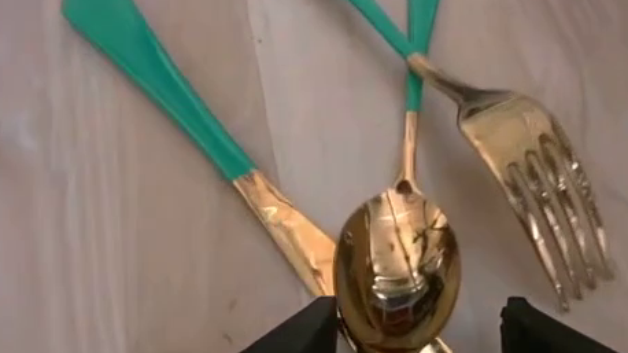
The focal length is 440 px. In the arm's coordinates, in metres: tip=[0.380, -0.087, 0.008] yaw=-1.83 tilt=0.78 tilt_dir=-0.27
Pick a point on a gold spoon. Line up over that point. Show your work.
Gold spoon: at (396, 268)
Where the gripper would land: (420, 312)
Error right in the picture ≈ -0.007 m
Error up in the picture ≈ 0.010 m
Picture right, in the arm's axes = (cos(yaw), sin(yaw)) = (cos(-1.83), sin(-1.83)) = (-0.256, -0.967)
Picture up, in the arm's axes = (-sin(yaw), cos(yaw)) = (0.967, -0.256)
Move = error right × picture right + error up × picture up = -0.007 × (-0.256, -0.967) + 0.010 × (0.967, -0.256) = (0.011, 0.004) m
Target = tip + move = (0.380, -0.087) + (0.011, 0.004) = (0.391, -0.083) m
Distance to move = √(0.011² + 0.004²) = 0.012 m
Already lined up (within 0.02 m)? 0.012 < 0.02, so yes
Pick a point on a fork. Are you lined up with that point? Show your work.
Fork: at (532, 173)
Where the gripper would land: (420, 312)
Error right in the picture ≈ 0.031 m
Error up in the picture ≈ 0.038 m
Picture right, in the arm's axes = (cos(yaw), sin(yaw)) = (cos(-1.83), sin(-1.83)) = (-0.256, -0.967)
Picture up, in the arm's axes = (-sin(yaw), cos(yaw)) = (0.967, -0.256)
Move = error right × picture right + error up × picture up = 0.031 × (-0.256, -0.967) + 0.038 × (0.967, -0.256) = (0.029, -0.040) m
Target = tip + move = (0.380, -0.087) + (0.029, -0.040) = (0.409, -0.127) m
Distance to move = √(0.029² + (-0.040)²) = 0.049 m
Lined up (within 0.02 m)? 0.049 ≥ 0.02, so no
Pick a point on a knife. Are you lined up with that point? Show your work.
Knife: at (211, 139)
Where the gripper would land: (420, 312)
Error right in the picture ≈ -0.064 m
Error up in the picture ≈ 0.057 m
Picture right, in the arm's axes = (cos(yaw), sin(yaw)) = (cos(-1.83), sin(-1.83)) = (-0.256, -0.967)
Picture up, in the arm's axes = (-sin(yaw), cos(yaw)) = (0.967, -0.256)
Move = error right × picture right + error up × picture up = -0.064 × (-0.256, -0.967) + 0.057 × (0.967, -0.256) = (0.072, 0.047) m
Target = tip + move = (0.380, -0.087) + (0.072, 0.047) = (0.452, -0.040) m
Distance to move = √(0.072² + 0.047²) = 0.086 m
Lined up (within 0.02 m)? 0.086 ≥ 0.02, so no
